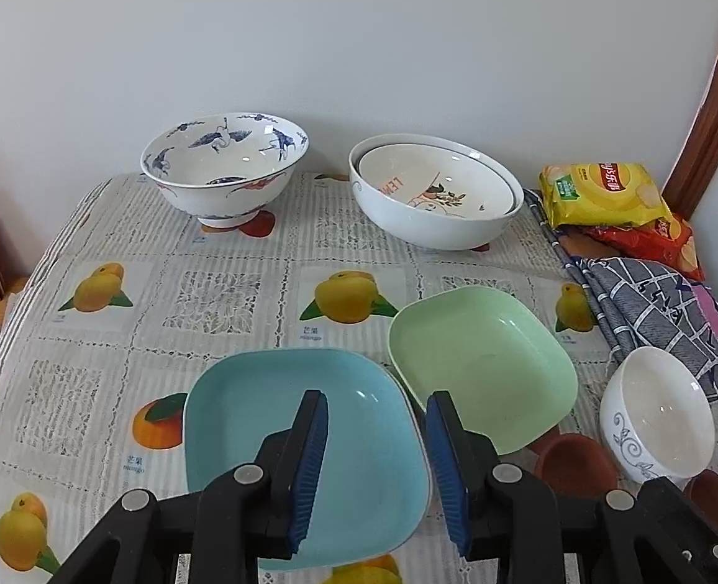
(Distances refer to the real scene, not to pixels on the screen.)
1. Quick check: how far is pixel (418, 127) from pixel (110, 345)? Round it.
Around 44 centimetres.
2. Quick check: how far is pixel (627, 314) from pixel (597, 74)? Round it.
Around 37 centimetres.
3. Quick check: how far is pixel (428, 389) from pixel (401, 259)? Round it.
Around 15 centimetres.
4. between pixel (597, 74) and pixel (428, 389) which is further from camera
My answer is pixel (597, 74).
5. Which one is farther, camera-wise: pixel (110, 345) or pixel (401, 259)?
Pixel (401, 259) sits farther back.
